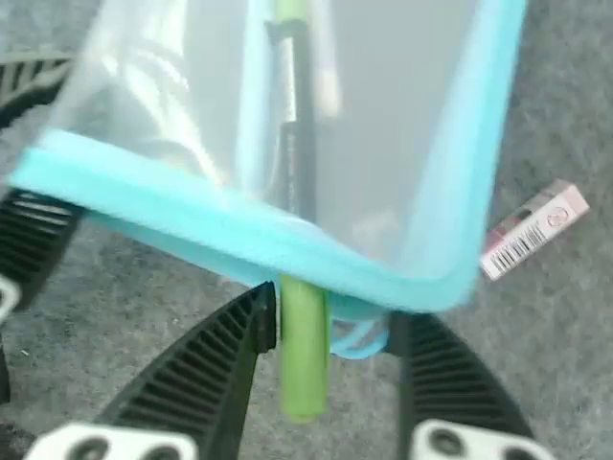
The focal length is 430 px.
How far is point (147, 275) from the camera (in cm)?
23.9
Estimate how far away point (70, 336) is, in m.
0.248
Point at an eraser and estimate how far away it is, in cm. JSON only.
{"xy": [550, 213], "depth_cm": 22.8}
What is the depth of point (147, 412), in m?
0.081
